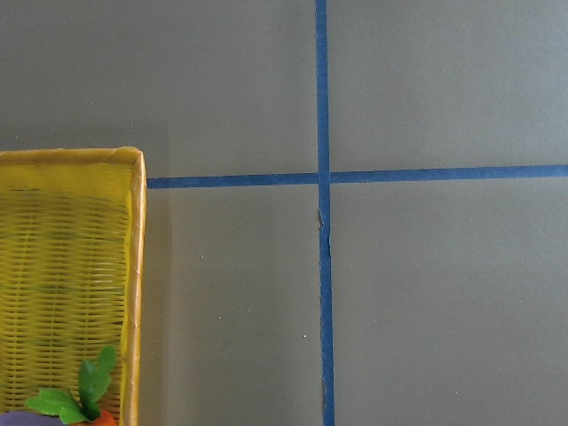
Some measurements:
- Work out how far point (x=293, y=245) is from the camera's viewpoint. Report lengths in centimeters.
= 36.9
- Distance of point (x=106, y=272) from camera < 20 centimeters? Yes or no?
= no
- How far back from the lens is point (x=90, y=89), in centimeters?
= 39.6
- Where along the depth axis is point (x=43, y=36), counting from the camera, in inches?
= 15.9
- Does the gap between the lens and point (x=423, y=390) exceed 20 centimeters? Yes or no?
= yes
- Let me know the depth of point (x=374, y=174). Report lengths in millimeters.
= 366
